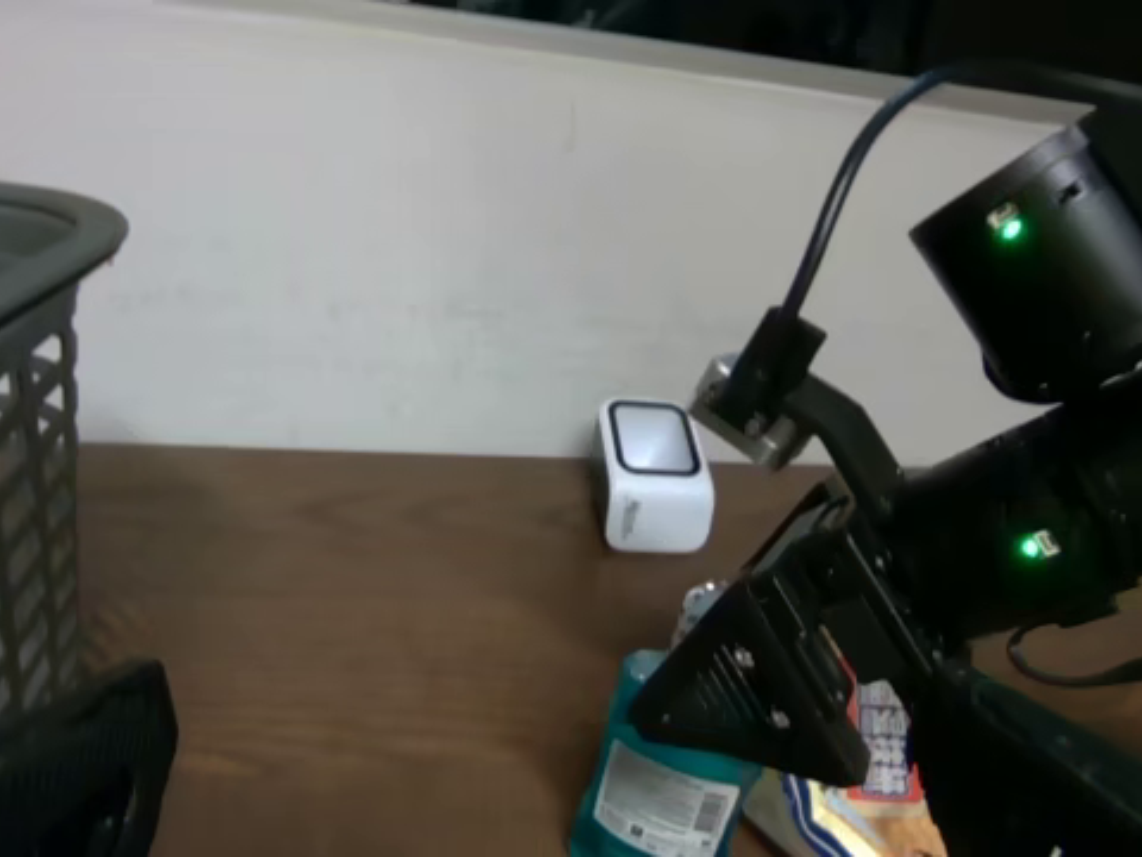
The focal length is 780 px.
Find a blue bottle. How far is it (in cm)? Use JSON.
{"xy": [667, 789], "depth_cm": 34.0}
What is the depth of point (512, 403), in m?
0.729
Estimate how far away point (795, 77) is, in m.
0.639
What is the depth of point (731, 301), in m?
0.712
